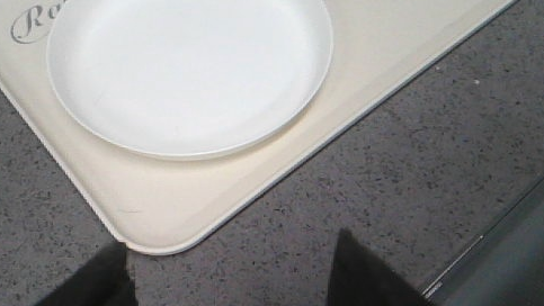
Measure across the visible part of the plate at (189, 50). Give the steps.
Physical size: about 18.2 cm
Opposite edges: (47, 51), (331, 51)
Size in pixels = 331 - 47 = 284 px
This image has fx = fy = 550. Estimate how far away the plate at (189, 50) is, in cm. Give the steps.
Depth = focal length * physical size / size in pixels = 550 * 18.2 / 284 = 35.2 cm
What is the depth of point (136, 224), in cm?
30.8
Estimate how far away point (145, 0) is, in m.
0.40
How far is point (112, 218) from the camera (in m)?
0.31
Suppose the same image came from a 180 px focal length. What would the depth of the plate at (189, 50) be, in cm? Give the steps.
Depth = focal length * physical size / size in pixels = 180 * 18.2 / 284 = 11.5 cm
